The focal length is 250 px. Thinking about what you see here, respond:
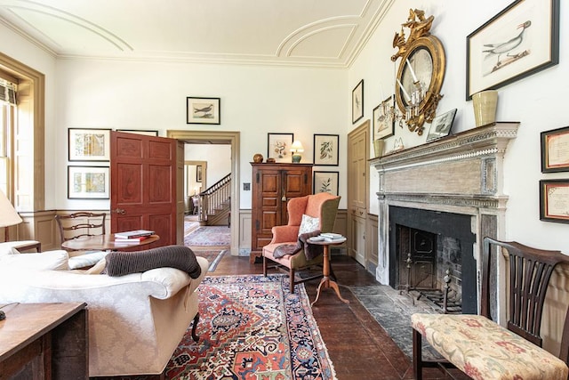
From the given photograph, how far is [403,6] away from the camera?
2787mm

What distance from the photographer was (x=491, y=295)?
64.5 inches

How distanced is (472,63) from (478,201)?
105 cm

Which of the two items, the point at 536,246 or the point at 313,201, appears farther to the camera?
the point at 313,201

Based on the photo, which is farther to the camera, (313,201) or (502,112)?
(313,201)

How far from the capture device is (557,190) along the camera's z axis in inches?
52.7

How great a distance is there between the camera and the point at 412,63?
2.57 m

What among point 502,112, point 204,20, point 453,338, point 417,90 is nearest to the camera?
point 453,338

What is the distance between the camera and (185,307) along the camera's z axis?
1.72 m

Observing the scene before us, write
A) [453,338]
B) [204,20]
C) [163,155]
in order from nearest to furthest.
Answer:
1. [453,338]
2. [204,20]
3. [163,155]

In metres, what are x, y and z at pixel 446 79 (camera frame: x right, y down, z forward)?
(1.43, -0.97, 2.17)

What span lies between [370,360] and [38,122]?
5613 millimetres

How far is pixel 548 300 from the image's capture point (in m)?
1.40

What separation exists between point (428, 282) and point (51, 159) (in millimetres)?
6056

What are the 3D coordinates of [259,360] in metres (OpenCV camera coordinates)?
(-0.18, 1.23, 1.78)

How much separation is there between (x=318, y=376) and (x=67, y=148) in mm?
5263

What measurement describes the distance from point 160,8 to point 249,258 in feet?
12.8

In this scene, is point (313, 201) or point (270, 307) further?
point (313, 201)

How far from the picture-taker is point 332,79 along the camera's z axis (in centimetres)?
469

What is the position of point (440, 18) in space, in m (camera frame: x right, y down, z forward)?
(1.41, -1.55, 2.23)

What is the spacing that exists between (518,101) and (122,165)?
182 inches

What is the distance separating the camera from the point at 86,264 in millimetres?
2594

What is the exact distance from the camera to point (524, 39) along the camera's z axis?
4.94 ft
